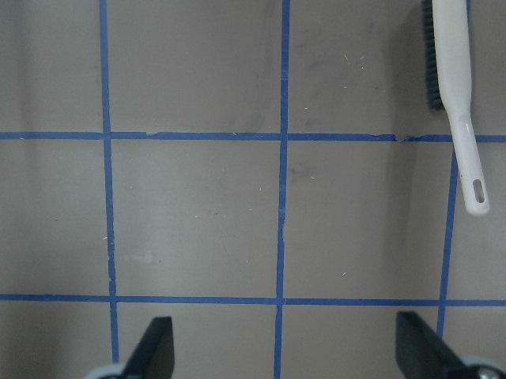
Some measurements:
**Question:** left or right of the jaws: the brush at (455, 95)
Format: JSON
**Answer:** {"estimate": "right"}

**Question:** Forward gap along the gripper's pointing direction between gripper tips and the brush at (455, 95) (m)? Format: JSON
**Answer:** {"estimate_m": 0.299}

